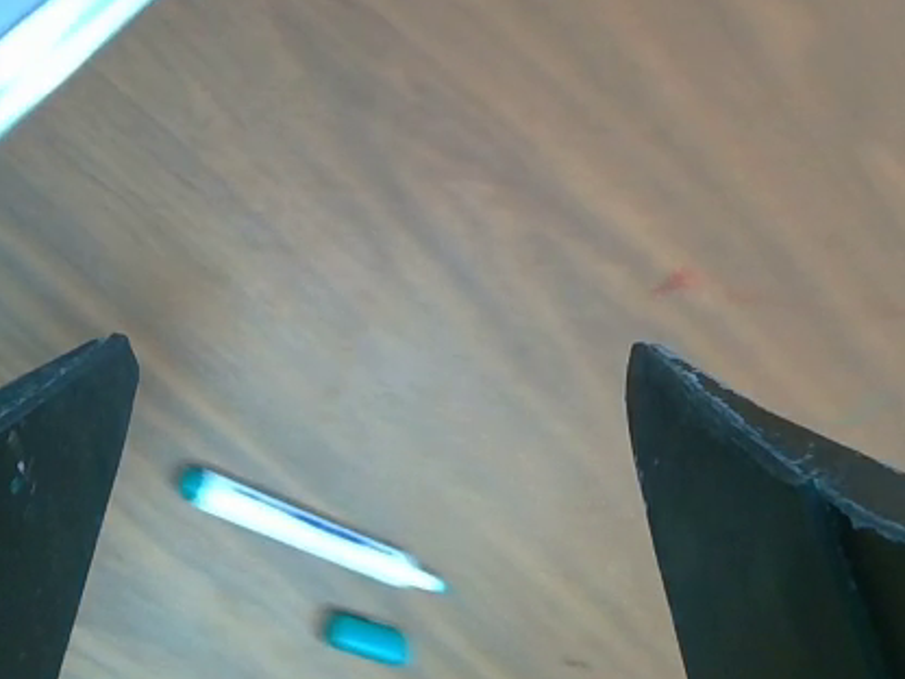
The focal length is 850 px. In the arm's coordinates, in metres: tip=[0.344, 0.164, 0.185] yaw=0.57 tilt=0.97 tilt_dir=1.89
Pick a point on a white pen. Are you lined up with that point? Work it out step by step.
White pen: at (207, 488)
Spot straight below the gripper: (231, 324)
Error right in the image ≈ -0.008 m
Error up in the image ≈ -0.057 m
Image right, in the arm's axes = (cos(yaw), sin(yaw)) = (cos(0.57), sin(0.57)) = (0.842, 0.540)
Image up, in the arm's axes = (-sin(yaw), cos(yaw)) = (-0.540, 0.842)
Move = error right · image right + error up · image up = -0.008 · (0.842, 0.540) + (-0.057) · (-0.540, 0.842) = (0.024, -0.052) m
Target = tip + move = (0.344, 0.164) + (0.024, -0.052) = (0.368, 0.112) m
Distance to move = √(0.024² + (-0.052)²) = 0.057 m
Lined up (within 0.02 m)? 0.057 ≥ 0.02, so no
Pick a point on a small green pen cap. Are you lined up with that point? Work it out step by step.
Small green pen cap: at (353, 634)
Spot straight below the gripper: (231, 324)
Error right in the image ≈ 0.045 m
Error up in the image ≈ -0.113 m
Image right, in the arm's axes = (cos(yaw), sin(yaw)) = (cos(0.57), sin(0.57)) = (0.842, 0.540)
Image up, in the arm's axes = (-sin(yaw), cos(yaw)) = (-0.540, 0.842)
Move = error right · image right + error up · image up = 0.045 · (0.842, 0.540) + (-0.113) · (-0.540, 0.842) = (0.099, -0.071) m
Target = tip + move = (0.344, 0.164) + (0.099, -0.071) = (0.443, 0.093) m
Distance to move = √(0.099² + (-0.071)²) = 0.122 m
Lined up (within 0.02 m)? 0.122 ≥ 0.02, so no
